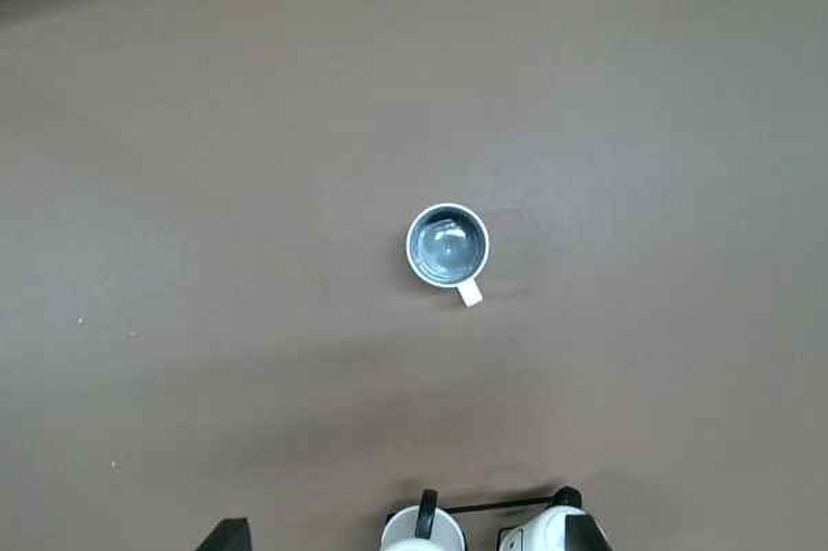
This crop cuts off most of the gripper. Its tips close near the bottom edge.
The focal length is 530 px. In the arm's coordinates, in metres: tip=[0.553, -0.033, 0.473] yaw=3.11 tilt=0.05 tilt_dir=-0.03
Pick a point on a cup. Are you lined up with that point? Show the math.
Cup: pixel (447, 239)
Where the gripper would land: (450, 336)
Error right in the image ≈ 0.000 m
Error up in the image ≈ 0.110 m
Image right, in the arm's axes = (cos(yaw), sin(yaw)) = (cos(3.11), sin(3.11)) = (-1.000, 0.032)
Image up, in the arm's axes = (-sin(yaw), cos(yaw)) = (-0.032, -1.000)
Move = error right × image right + error up × image up = 0.000 × (-1.000, 0.032) + 0.110 × (-0.032, -1.000) = (-0.004, -0.110) m
Target = tip + move = (0.553, -0.033) + (-0.004, -0.110) = (0.549, -0.143) m
Distance to move = √((-0.004)² + (-0.110)²) = 0.110 m
Lined up (within 0.02 m)? 0.110 ≥ 0.02, so no
